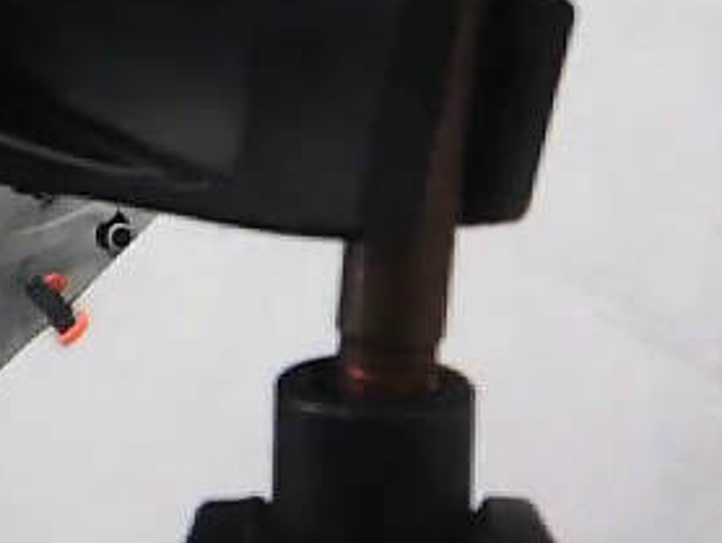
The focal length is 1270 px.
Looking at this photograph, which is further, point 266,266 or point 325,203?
point 266,266

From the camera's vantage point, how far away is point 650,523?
0.39 m

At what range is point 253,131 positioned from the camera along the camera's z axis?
0.328ft

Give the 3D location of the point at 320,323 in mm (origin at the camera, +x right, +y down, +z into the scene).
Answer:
(-17, 22, 537)

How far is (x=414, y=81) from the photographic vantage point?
9.8cm

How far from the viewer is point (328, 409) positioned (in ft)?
0.35

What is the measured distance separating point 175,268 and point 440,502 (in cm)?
52.9

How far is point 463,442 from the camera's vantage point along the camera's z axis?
4.30 inches

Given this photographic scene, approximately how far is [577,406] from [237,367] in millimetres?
174

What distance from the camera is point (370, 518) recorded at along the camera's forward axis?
0.347 feet

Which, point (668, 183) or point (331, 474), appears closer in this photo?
point (331, 474)

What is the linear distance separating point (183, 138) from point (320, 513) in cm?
3.3

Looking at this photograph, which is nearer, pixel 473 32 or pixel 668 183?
pixel 473 32

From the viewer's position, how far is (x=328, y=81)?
98 mm

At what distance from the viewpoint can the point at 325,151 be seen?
3.93 inches

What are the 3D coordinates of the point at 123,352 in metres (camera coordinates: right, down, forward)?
(-0.112, 0.038, 0.611)

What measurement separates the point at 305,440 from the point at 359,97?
0.095ft

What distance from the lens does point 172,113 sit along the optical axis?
0.10m

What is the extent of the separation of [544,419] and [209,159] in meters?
0.35

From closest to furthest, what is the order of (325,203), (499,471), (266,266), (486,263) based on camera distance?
(325,203) < (499,471) < (486,263) < (266,266)

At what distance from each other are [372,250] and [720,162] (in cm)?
37.7

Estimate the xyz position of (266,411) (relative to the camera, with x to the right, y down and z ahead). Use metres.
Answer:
(-0.038, 0.056, 0.522)

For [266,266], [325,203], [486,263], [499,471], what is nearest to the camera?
[325,203]
